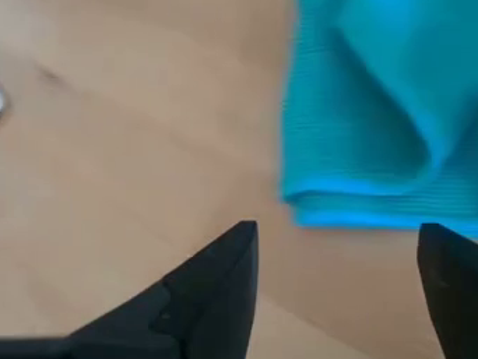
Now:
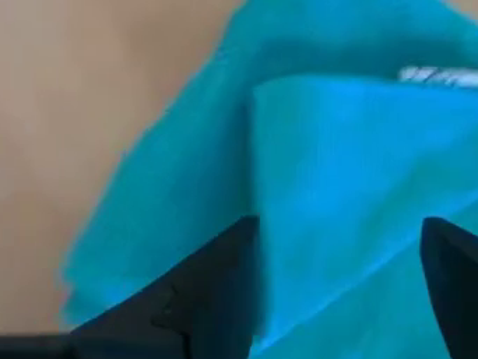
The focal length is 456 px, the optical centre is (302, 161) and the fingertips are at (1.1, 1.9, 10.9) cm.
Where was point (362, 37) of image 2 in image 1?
out of view
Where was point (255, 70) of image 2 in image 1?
[330, 11]
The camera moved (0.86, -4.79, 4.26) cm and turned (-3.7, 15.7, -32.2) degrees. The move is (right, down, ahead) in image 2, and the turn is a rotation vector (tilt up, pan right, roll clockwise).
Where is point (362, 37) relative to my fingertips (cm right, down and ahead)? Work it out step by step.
Same point in image 1: out of view, so can't triangulate
Depth ≈ 15.5 cm
Right of the camera = (x − centre x) × depth / focal length = (362 − 302) × 15.5 / 456 = 2.0 cm
Down from the camera = (y − centre y) × depth / focal length = (37 − 161) × 15.5 / 456 = -4.2 cm
From the fingertips = (right, down, depth) − fingertips = (2.0, -4.2, 15.5) − (1.1, 1.9, 10.9) = (0.9, -6.1, 4.6) cm
Between the fingers? no
